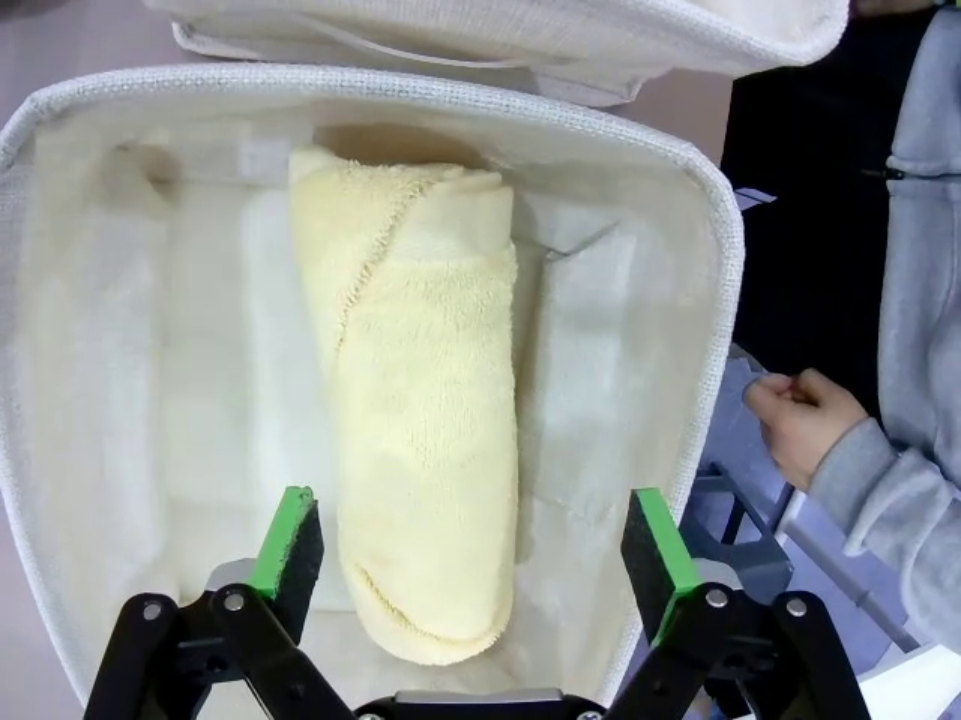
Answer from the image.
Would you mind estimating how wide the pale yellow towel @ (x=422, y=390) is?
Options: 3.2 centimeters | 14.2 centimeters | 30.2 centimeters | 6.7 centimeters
6.7 centimeters
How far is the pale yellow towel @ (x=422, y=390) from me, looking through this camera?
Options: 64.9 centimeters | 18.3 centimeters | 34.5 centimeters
18.3 centimeters
